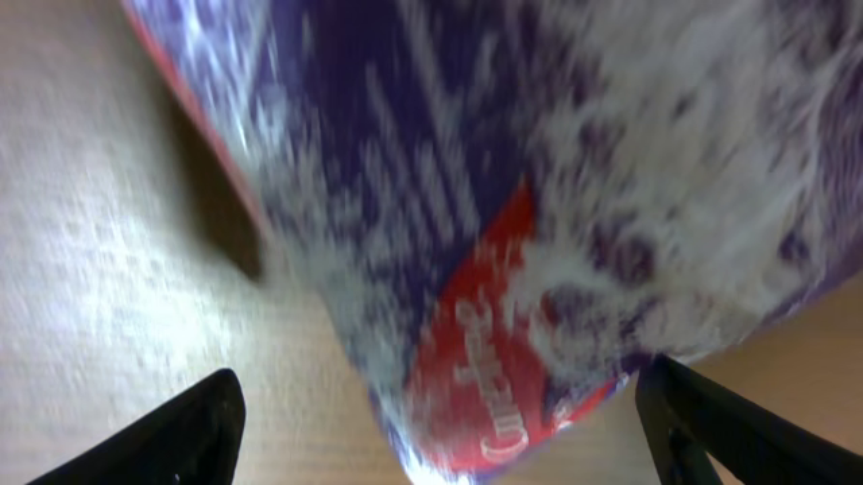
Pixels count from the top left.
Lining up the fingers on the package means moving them 1 inch right and 2 inches up.
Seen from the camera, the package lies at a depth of 3 inches.
